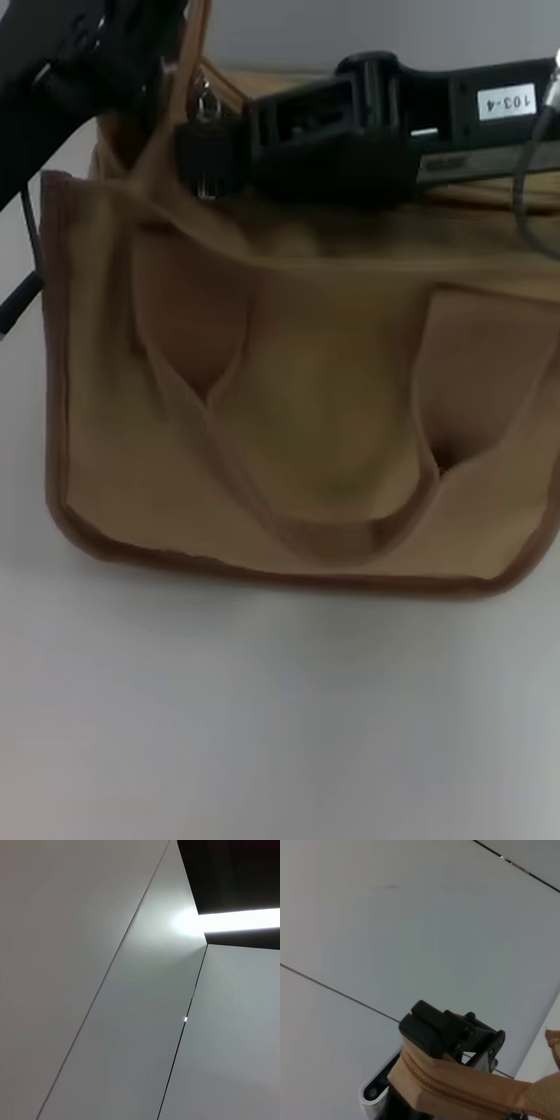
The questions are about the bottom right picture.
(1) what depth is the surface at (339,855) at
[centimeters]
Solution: approximately 73.0 centimeters
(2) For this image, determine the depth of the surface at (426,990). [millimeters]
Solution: approximately 756 millimeters
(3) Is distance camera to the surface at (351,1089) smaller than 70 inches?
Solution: yes
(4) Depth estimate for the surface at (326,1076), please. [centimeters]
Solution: approximately 74.8 centimeters
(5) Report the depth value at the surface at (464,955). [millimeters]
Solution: approximately 757 millimeters
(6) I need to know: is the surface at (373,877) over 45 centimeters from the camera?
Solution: yes
